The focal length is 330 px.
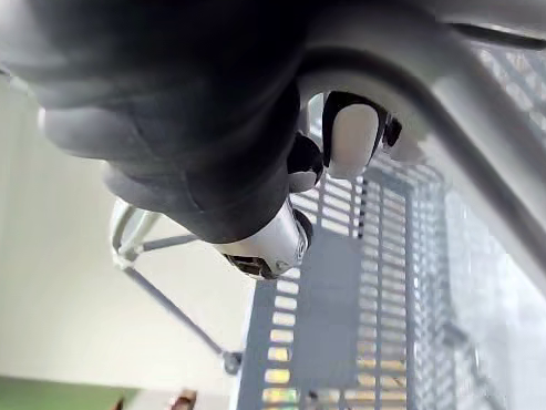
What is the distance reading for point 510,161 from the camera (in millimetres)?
60

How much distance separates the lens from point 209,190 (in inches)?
2.79

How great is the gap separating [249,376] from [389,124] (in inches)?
8.76

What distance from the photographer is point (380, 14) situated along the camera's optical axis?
0.06 meters

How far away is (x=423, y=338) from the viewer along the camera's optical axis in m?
0.29

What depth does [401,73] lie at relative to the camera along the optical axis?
64 millimetres

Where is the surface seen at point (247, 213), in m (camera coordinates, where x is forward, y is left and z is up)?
(0.082, 0.006, -0.002)

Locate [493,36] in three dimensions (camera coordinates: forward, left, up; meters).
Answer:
(0.078, -0.052, 0.040)

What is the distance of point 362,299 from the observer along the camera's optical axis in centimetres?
32.7

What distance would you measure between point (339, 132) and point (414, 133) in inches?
1.30

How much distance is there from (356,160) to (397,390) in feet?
0.89

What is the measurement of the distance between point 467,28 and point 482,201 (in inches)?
1.45

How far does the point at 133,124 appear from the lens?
6.0 cm

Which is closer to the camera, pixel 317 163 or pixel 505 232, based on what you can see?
pixel 505 232

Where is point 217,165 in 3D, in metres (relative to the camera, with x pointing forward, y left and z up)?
(0.066, 0.011, 0.008)

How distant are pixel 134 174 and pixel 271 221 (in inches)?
1.58

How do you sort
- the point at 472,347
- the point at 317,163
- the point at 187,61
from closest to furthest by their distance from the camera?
the point at 187,61 → the point at 317,163 → the point at 472,347

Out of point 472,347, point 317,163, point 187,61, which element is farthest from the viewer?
point 472,347

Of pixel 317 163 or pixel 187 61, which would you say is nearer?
pixel 187 61

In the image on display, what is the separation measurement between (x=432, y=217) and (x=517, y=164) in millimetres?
316

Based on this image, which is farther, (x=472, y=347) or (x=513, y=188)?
(x=472, y=347)

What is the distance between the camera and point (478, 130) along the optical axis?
60mm

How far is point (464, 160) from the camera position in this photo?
62mm
